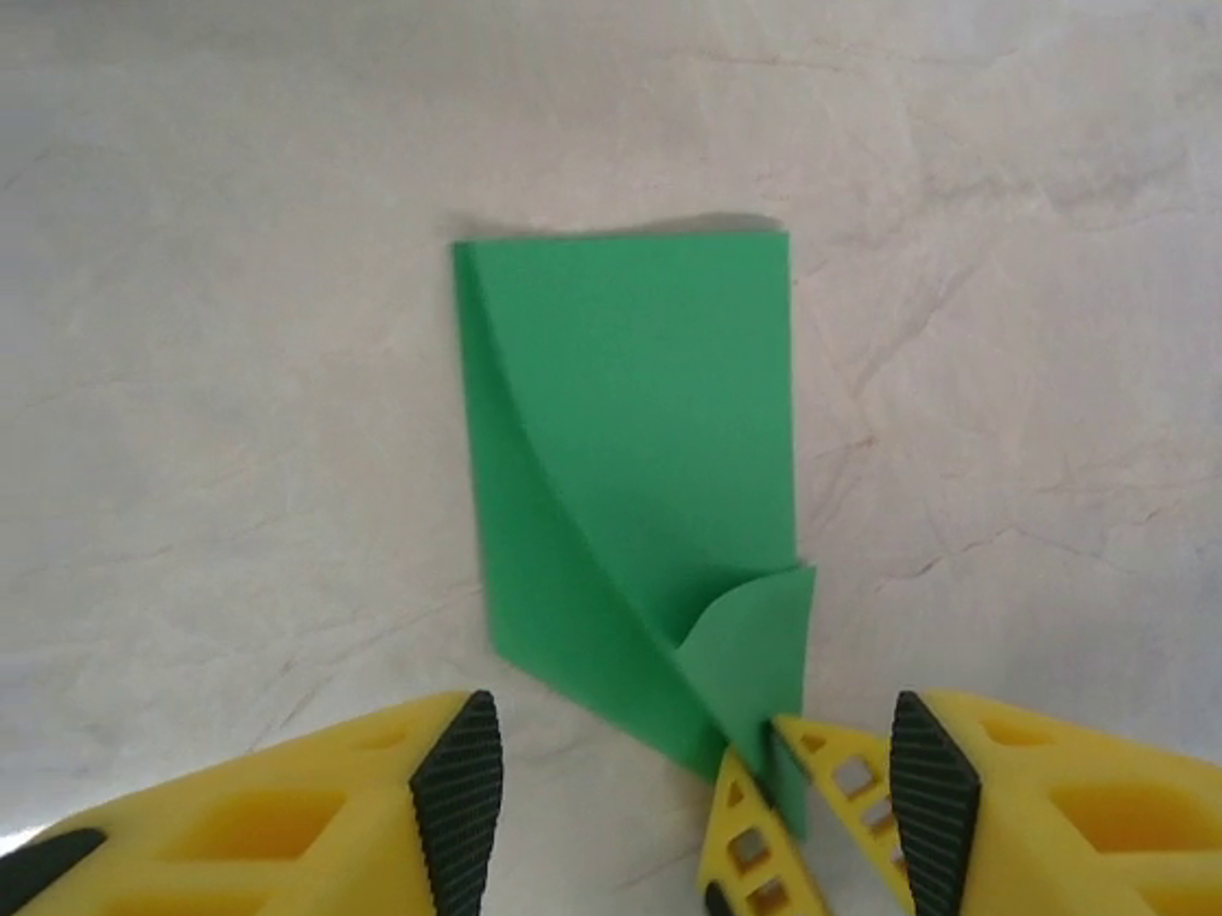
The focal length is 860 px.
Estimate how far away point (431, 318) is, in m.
0.191
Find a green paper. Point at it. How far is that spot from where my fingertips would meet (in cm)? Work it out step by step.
Where the fingertips would meet: at (694, 734), depth ~ 9.3 cm
Green paper: at (628, 357), depth ~ 21.9 cm
Ahead = object depth - fingertip depth = 21.9 - 9.3 = 12.6 cm
Right of the fingertips ~ -1.6 cm
Down from the fingertips ~ -4.8 cm
Distance = sqrt(ahead**2 + right**2 + down**2) = sqrt(12.6**2 + (-1.6)**2 + (-4.8)**2) = 13.6 cm
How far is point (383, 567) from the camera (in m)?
0.191
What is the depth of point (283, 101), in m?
0.170
